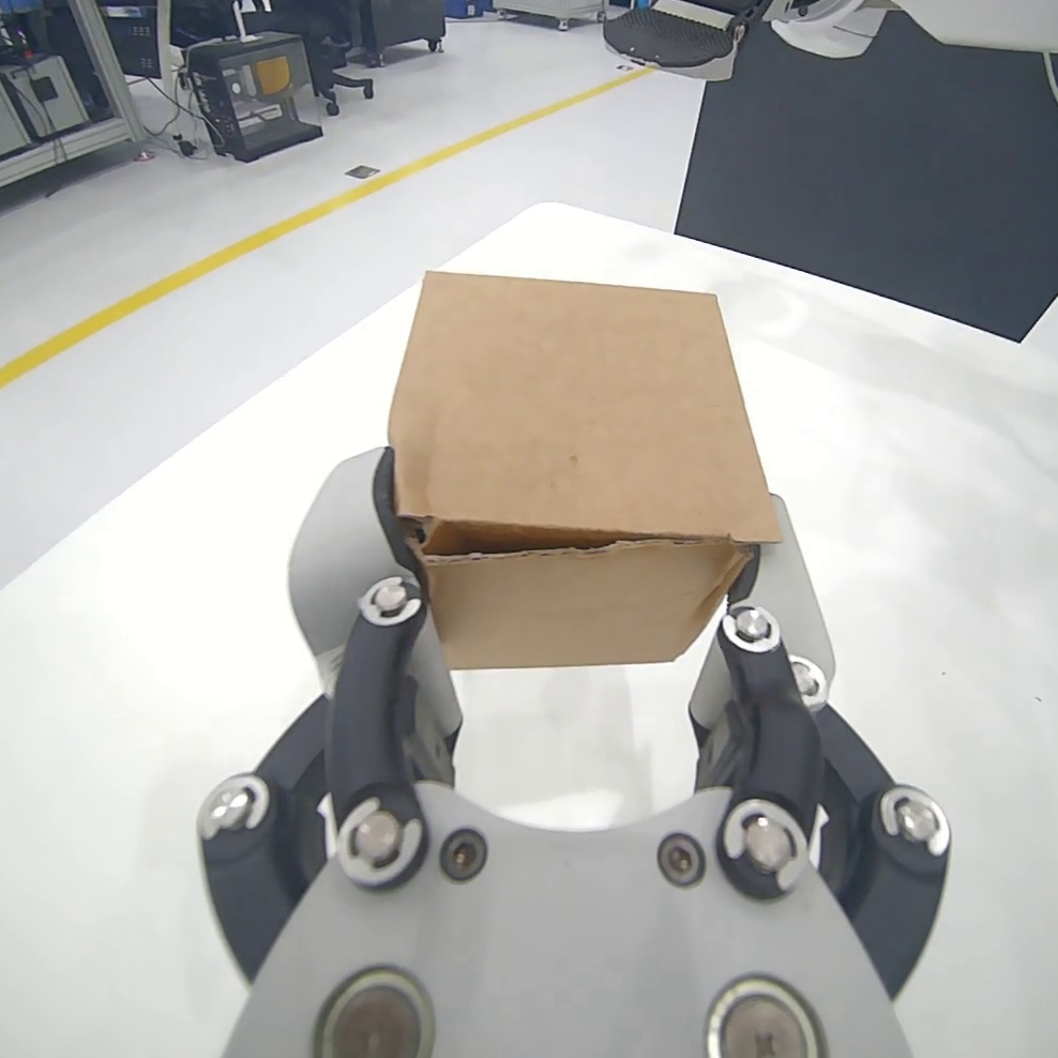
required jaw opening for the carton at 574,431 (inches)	3
